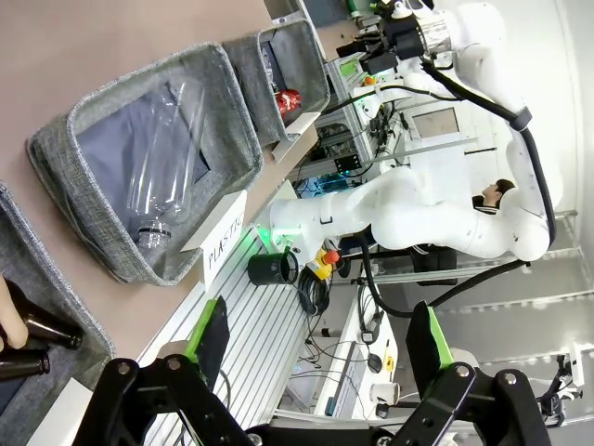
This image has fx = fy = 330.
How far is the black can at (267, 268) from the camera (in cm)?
85.1
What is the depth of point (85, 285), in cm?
34.1
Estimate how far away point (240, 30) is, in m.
0.624
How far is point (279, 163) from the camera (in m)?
0.706
